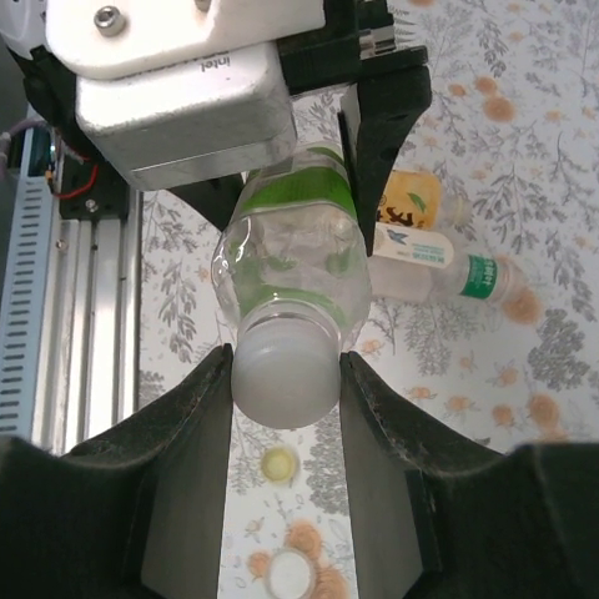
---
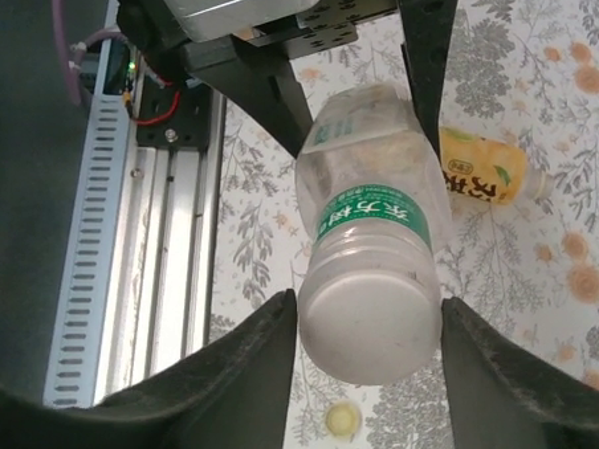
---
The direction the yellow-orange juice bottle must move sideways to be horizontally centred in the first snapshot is left.
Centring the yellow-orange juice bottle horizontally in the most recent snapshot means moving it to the left.
